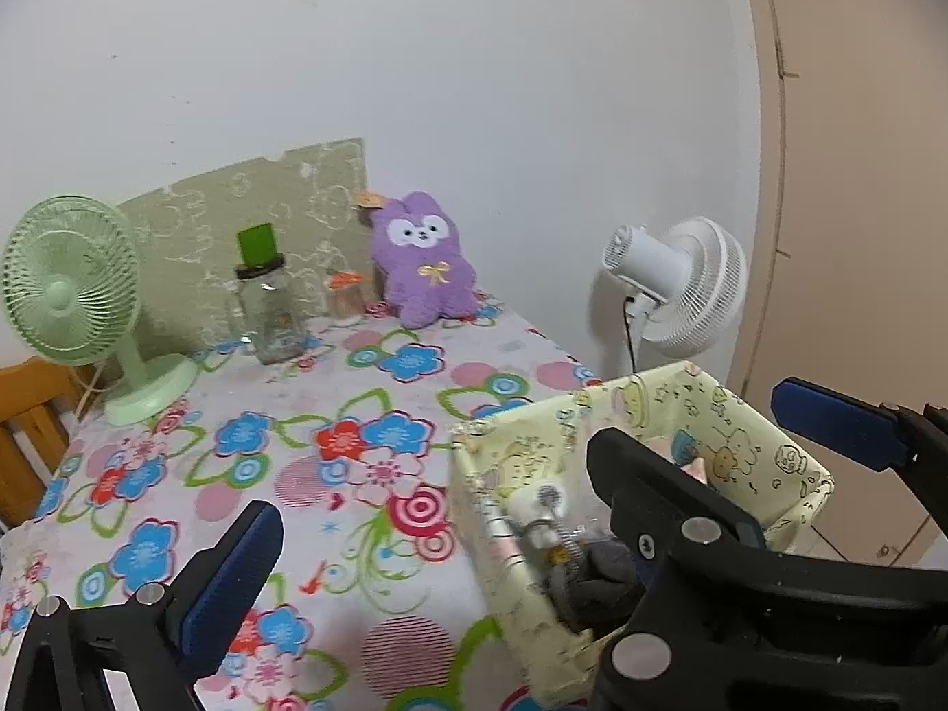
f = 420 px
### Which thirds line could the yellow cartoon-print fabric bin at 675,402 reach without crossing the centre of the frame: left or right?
Right

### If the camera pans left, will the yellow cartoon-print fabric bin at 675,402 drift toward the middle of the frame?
No

